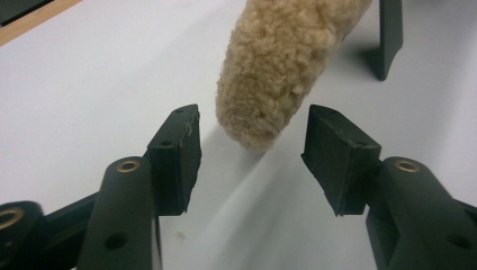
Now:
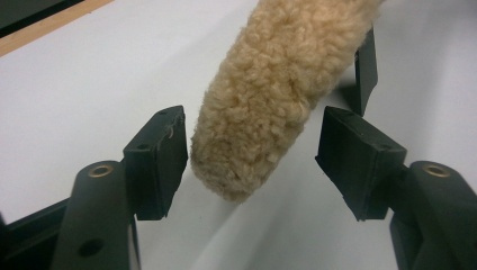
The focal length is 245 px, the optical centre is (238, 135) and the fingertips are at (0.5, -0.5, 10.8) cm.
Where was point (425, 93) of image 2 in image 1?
[455, 56]
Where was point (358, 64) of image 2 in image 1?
[383, 25]
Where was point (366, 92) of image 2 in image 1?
[389, 56]
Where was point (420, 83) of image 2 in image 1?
[449, 46]
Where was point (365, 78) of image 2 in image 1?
[389, 40]
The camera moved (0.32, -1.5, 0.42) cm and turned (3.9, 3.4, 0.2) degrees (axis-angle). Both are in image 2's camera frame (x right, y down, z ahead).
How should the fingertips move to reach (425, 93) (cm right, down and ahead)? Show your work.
Match in image 1: (455, 56)
Lens distortion: small
Corrected for the turn = (455, 56) rotated by (-3.9, -3.4, -0.2) degrees = (426, 77)
Disparity in y = 77 - 93 = -16 px
Pixels from centre = 77 - 135 = -58 px
Depth = (focal length * move down - pixels from centre * move ahead) / disparity = (245 * (-1.5) - (-58) * 0.42) / (-16) = (-367.5 - (-24.36)) / (-16) = -343.14 / (-16) = 21.4 cm
Right of the camera: about 16.5 cm
Down from the camera: about -3.7 cm
Offset = (right, down, depth) - fingertips = (16.5, -3.7, 21.4) - (0.5, -0.5, 10.8) = (16.0, -3.2, 10.6) cm
Between the fingers? no
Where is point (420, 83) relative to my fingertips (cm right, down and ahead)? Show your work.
Match in image 1: (449, 46)
Lens distortion: small
Corrected for the turn = (449, 46) rotated by (-3.9, -3.4, -0.2) degrees = (421, 67)
Disparity in y = 67 - 83 = -16 px
Pixels from centre = 67 - 135 = -68 px
Depth = (focal length * move down - pixels from centre * move ahead) / disparity = (245 * (-1.5) - (-68) * 0.42) / (-16) = (-367.5 - (-28.56)) / (-16) = -338.94 / (-16) = 21.2 cm
Right of the camera: about 15.9 cm
Down from the camera: about -4.5 cm
Offset = (right, down, depth) - fingertips = (15.9, -4.5, 21.2) - (0.5, -0.5, 10.8) = (15.4, -4.0, 10.4) cm
Between the fingers? no
